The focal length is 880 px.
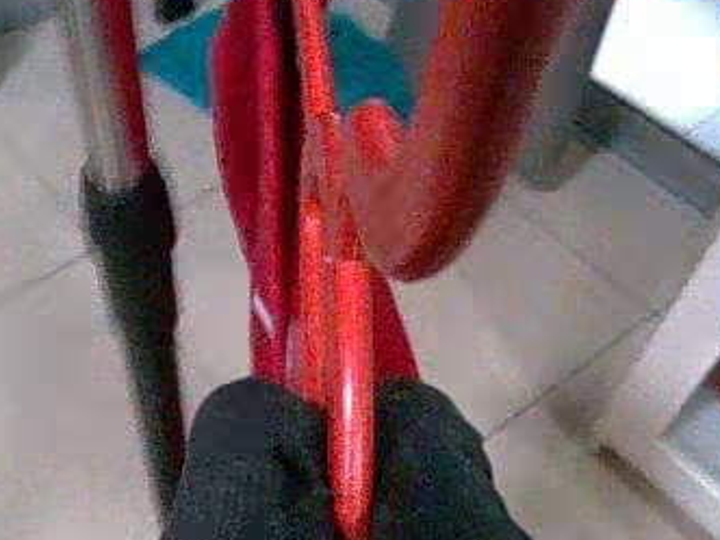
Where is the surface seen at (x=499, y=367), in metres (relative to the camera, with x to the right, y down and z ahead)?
(0.171, 0.122, 1.104)

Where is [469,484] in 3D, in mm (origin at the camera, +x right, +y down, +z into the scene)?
(9, 17, 71)

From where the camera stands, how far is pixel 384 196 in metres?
0.064

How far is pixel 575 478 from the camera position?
3.359ft

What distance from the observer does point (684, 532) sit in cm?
99.2

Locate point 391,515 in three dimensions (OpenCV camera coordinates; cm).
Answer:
(0.2, 1.9, 6.8)

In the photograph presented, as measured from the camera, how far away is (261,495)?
2.64 inches

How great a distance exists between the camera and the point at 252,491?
67 millimetres

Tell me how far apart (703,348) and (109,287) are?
0.697 metres

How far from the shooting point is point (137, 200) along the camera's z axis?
278 millimetres

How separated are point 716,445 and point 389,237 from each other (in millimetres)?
982

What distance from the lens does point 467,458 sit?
0.247ft

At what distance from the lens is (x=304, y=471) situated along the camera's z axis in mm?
71

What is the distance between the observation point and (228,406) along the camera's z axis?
7.9cm
